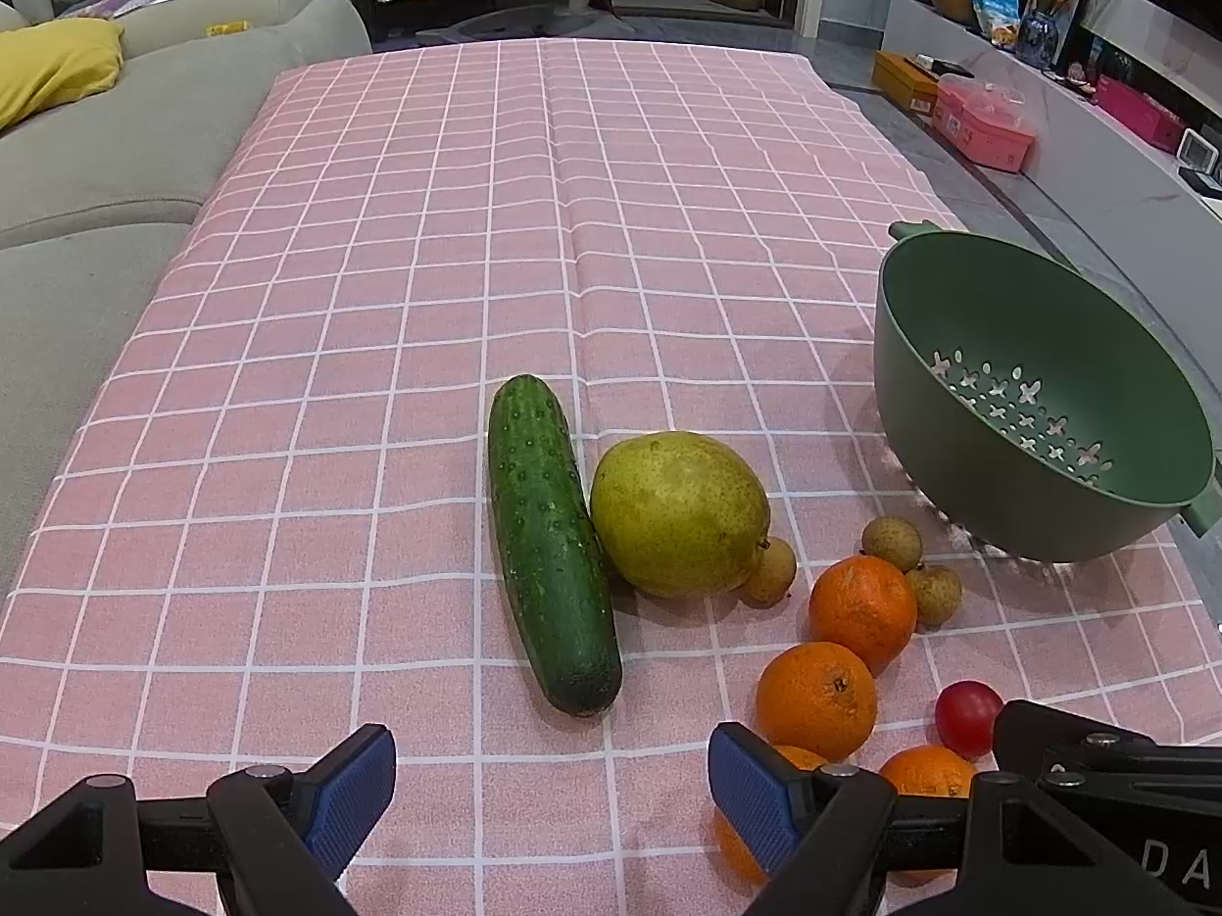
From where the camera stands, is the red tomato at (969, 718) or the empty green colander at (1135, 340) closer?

The red tomato is closest.

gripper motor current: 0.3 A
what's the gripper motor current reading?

0.3 A

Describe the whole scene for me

A table with a pink and white grid cloth holds a cucumber, a yellow-green pear-like fruit, several oranges, a few small brown round fruits and a small red tomato. An empty green colander sits on the right, and black gripper fingers with blue pads are at the bottom. A pale sofa with a yellow cushion is on the left, and a white cabinet is in the right background.

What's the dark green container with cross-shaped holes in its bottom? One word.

colander

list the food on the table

cucumber, pear-like fruit, oranges, small brown fruits, tomato

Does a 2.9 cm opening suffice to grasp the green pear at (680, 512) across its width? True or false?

False

